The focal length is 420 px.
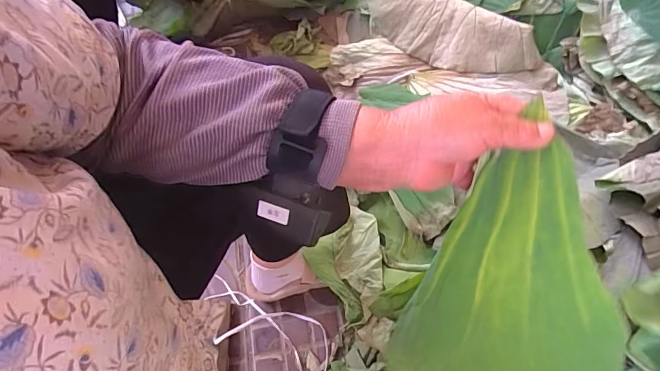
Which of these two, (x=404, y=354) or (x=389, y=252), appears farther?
(x=389, y=252)

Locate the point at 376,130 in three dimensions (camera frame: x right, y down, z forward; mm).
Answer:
(31, -35, 271)

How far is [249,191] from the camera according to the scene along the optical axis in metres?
0.32

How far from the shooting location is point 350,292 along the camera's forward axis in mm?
619

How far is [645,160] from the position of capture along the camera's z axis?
49.6cm

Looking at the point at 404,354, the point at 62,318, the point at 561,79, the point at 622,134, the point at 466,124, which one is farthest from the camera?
the point at 561,79

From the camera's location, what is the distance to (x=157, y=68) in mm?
285

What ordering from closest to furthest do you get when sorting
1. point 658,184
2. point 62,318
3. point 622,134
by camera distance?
point 62,318, point 658,184, point 622,134

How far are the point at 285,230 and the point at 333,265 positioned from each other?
345 mm

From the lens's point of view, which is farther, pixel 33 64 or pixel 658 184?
pixel 658 184

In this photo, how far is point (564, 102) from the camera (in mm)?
686

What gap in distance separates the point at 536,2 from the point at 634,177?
427mm

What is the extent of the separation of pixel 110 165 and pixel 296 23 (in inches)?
27.66

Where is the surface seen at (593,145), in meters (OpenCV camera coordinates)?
(0.410, -0.061, 0.621)

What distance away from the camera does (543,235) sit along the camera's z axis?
0.972 feet

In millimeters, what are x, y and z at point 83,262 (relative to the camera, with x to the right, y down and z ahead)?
(-108, 35, 195)

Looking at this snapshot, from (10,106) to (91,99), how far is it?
0.157 feet

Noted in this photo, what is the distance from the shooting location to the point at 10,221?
0.17 m

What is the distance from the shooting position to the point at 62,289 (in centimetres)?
18.2

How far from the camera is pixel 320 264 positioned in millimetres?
640

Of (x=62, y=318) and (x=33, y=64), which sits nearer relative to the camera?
(x=62, y=318)

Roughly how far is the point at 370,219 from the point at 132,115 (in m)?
0.44

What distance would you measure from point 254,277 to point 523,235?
490 mm
